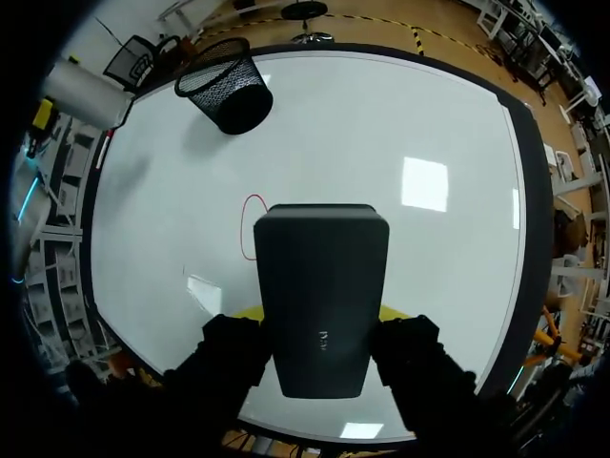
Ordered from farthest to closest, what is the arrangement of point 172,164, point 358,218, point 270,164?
point 172,164
point 270,164
point 358,218

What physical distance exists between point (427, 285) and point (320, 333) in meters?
0.150

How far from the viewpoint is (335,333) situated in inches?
3.26

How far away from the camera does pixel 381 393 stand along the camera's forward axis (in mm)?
176

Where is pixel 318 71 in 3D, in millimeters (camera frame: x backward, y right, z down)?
(-212, 3, -215)

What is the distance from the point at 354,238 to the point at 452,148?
21.0cm

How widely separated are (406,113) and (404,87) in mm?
47

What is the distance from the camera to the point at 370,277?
0.076 metres

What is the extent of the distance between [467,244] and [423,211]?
2.67 inches

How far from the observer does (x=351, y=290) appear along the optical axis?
77mm

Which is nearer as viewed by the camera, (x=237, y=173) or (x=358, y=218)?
(x=358, y=218)

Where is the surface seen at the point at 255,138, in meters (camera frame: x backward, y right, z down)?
(-0.215, -0.073, -0.108)

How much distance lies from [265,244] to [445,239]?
0.188 m

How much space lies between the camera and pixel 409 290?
18.3 centimetres

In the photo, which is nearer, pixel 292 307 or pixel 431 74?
pixel 292 307

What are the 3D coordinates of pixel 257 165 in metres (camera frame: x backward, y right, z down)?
(-0.211, -0.067, -0.072)

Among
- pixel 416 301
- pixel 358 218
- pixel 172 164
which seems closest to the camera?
pixel 358 218

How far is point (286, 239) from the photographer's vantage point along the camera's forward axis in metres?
0.074

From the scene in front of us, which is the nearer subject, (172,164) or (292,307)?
(292,307)

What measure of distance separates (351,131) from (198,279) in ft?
0.824

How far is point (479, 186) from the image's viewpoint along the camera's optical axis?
177mm

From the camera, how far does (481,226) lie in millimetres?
175

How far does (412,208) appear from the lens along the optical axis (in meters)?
0.188
